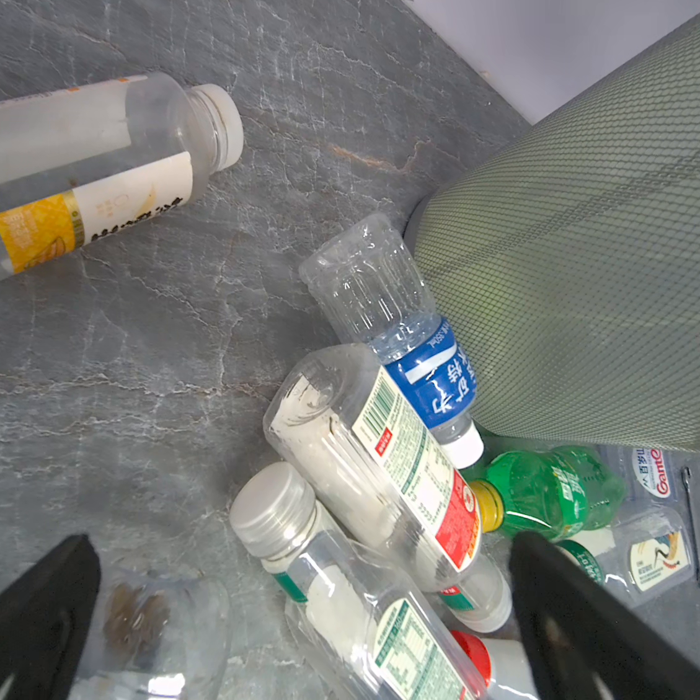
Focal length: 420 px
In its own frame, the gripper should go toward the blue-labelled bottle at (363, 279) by 4.0 cm to the right and 0.2 cm up.
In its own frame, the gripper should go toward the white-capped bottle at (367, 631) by 3.4 cm to the right and 11.6 cm down.
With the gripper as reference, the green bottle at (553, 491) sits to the right.
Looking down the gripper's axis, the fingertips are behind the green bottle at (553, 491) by 14.9 cm.
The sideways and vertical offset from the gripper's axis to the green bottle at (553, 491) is 18.3 cm to the right and 14.3 cm down.
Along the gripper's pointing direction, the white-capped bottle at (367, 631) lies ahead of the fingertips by 4.9 cm.
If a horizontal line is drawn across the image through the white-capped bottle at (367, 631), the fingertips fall above it.
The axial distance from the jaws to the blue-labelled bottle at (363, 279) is 15.9 cm.
